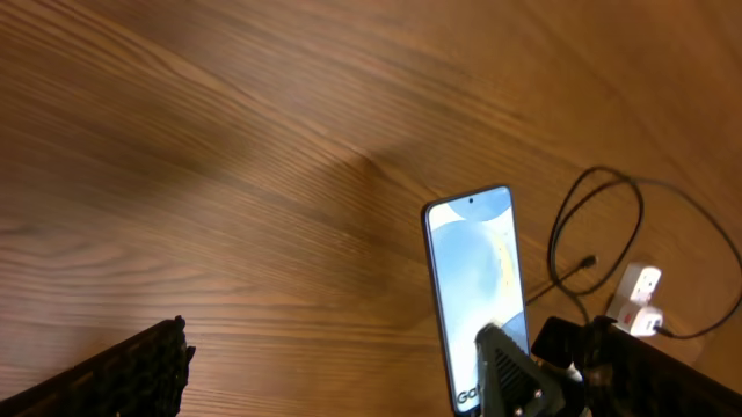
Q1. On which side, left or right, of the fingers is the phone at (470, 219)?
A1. That's right.

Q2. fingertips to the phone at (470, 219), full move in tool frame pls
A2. It's 6.6 cm to the right, 4.4 cm down and 15.1 cm forward in the gripper's frame.

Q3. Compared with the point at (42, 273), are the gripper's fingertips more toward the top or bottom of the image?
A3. The gripper's fingertips are nearer the bottom of the image than the point at (42, 273).

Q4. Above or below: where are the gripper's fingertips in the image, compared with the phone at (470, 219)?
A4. The gripper's fingertips appear below the phone at (470, 219) in the image.

